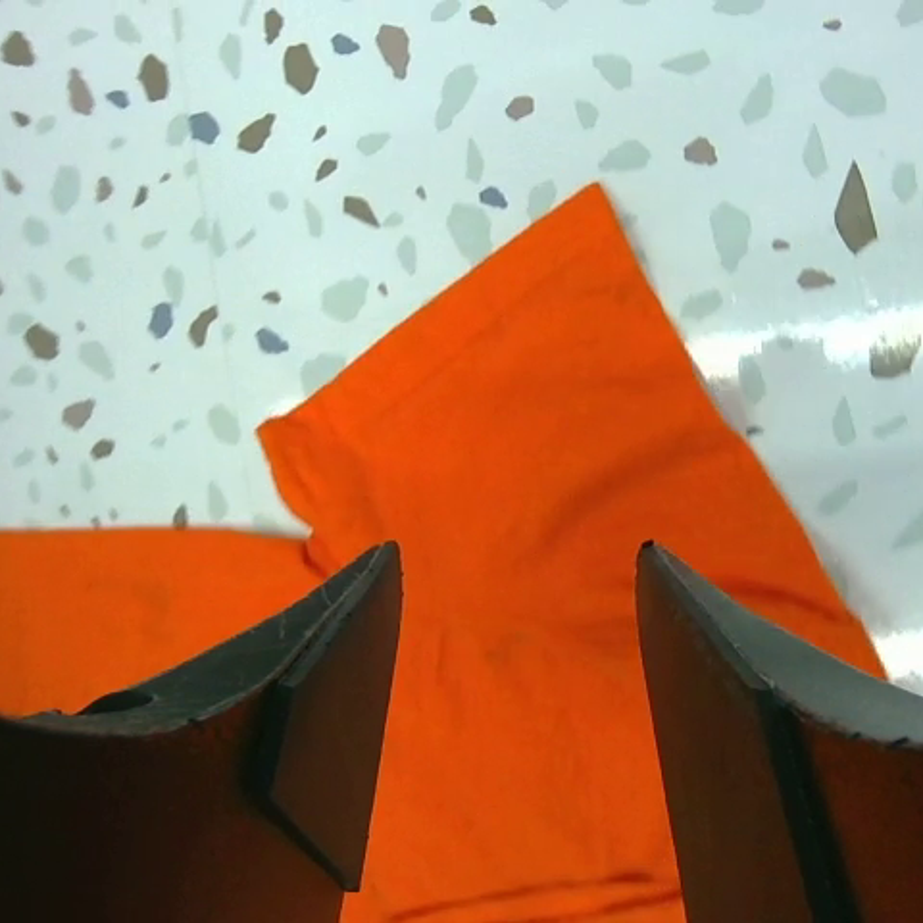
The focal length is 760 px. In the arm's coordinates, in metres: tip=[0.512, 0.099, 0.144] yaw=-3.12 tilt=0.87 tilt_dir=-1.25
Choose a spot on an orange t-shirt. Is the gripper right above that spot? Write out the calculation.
Orange t-shirt: at (531, 431)
Where the gripper would land: (634, 504)
Error right in the image ~ -0.037 m
Error up in the image ~ 0.026 m
Image right, in the arm's axes = (cos(yaw), sin(yaw)) = (cos(-3.12), sin(-3.12)) = (-1.000, -0.022)
Image up, in the arm's axes = (-sin(yaw), cos(yaw)) = (0.022, -1.000)
Move = error right * image right + error up * image up = -0.037 * (-1.000, -0.022) + 0.026 * (0.022, -1.000) = (0.038, -0.025) m
Goal = tip + move = (0.512, 0.099) + (0.038, -0.025) = (0.550, 0.074) m
Distance to move = sqrt(0.038**2 + (-0.025)**2) = 0.045 m
Lined up (within 0.02 m)? 0.045 >= 0.02, so no
